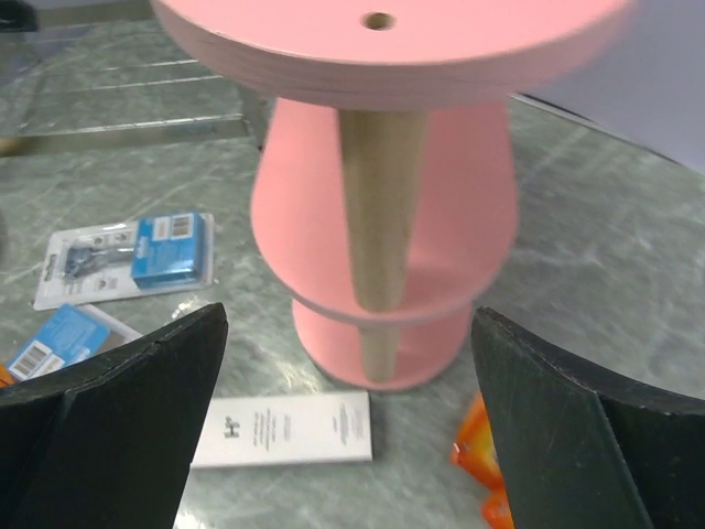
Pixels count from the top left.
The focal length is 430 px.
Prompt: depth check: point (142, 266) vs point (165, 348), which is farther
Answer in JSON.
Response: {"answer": "point (142, 266)"}

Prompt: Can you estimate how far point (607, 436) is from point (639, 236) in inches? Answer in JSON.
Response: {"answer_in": 20.5}

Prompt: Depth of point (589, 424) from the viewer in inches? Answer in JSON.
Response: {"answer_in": 2.8}

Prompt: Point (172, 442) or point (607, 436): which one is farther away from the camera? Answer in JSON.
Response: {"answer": "point (172, 442)"}

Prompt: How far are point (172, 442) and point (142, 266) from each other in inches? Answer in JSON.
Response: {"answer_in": 16.2}

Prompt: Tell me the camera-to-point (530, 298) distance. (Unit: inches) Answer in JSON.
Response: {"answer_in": 18.3}

